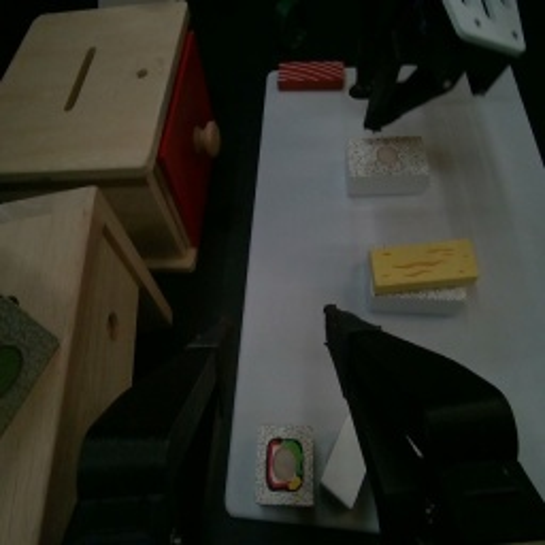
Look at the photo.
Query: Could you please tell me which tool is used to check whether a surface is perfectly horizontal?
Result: A spirit level
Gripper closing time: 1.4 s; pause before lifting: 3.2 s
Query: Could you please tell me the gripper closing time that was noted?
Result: The noted gripper closing time is 1.4 s.
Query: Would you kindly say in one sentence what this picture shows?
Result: It shows a gripper's view of small decorated blocks on a pale surface, with wooden boxes beside it.
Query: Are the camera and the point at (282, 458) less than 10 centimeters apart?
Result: no
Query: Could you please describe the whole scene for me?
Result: A dark gripper reaches over a pale board or tabletop holding several small blocks, including speckled white ones, a yellow one and a red striped one. To the left are pale wooden box-like objects, one with a slot in its top and a red side with a round knob. Part of another black and white mechanical device is visible at the top right.
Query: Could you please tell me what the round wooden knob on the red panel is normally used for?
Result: Pulling the panel open
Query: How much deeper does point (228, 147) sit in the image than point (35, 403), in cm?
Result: Looks like 20.6 centimeters.
